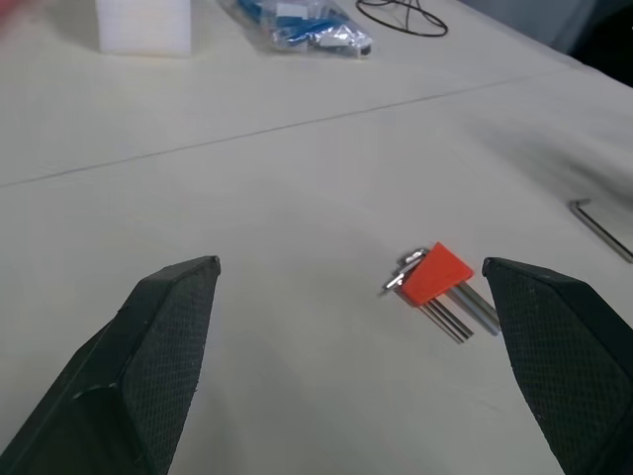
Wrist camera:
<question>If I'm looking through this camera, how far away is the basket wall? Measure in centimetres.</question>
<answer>No basket wall visible</answer>
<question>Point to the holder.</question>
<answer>435,275</answer>
